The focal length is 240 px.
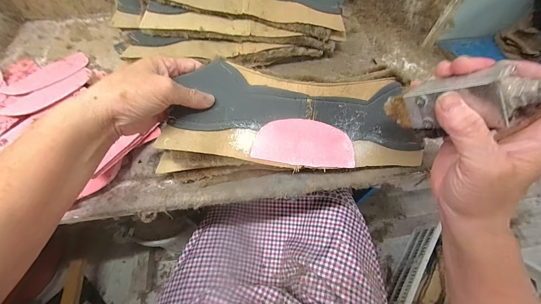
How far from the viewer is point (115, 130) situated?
230 mm

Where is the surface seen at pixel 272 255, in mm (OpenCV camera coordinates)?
(5, 227, 513)

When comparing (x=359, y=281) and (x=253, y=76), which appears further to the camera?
(x=359, y=281)

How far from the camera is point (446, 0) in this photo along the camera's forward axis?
436 mm

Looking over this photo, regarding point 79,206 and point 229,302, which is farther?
point 229,302

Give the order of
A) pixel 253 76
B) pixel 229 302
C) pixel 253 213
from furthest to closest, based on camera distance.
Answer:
pixel 253 213
pixel 229 302
pixel 253 76

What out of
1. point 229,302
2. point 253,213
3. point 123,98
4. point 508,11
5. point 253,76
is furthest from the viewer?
point 508,11

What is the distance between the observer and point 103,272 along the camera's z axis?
0.913 metres

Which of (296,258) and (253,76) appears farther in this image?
(296,258)

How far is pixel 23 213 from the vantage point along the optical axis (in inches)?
7.41

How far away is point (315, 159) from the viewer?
31.0 cm

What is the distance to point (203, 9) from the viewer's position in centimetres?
38.5

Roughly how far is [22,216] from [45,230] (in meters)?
0.029

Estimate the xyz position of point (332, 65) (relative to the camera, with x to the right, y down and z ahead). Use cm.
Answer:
(11.8, -16.6, 45.0)

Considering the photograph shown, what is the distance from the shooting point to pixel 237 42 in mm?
401

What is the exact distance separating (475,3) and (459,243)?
824 millimetres

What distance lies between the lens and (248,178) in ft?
1.092

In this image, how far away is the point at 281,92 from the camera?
0.992ft

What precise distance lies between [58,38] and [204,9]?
32.0 centimetres

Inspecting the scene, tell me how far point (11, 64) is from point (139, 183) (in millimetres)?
351

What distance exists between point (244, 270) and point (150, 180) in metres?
0.278

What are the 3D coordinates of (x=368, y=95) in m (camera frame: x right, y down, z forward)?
(0.129, -0.075, 0.309)

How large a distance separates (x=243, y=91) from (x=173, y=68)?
8.4 centimetres
